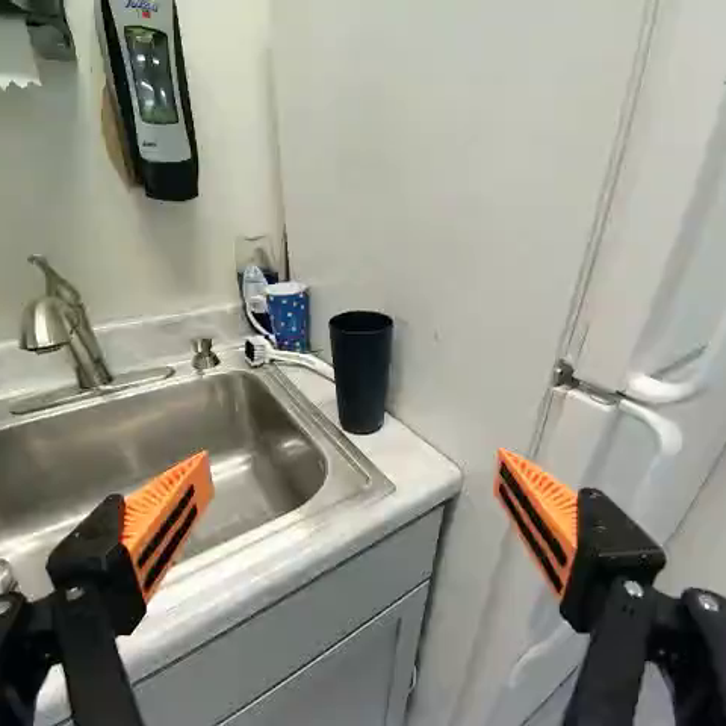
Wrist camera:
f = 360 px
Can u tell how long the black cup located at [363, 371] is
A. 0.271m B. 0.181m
B
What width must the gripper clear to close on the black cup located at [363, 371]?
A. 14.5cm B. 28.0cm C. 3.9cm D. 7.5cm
D
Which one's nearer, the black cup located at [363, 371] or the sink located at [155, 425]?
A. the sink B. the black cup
B
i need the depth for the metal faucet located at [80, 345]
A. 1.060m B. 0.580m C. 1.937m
B
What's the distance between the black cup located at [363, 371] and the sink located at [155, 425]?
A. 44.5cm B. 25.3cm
A
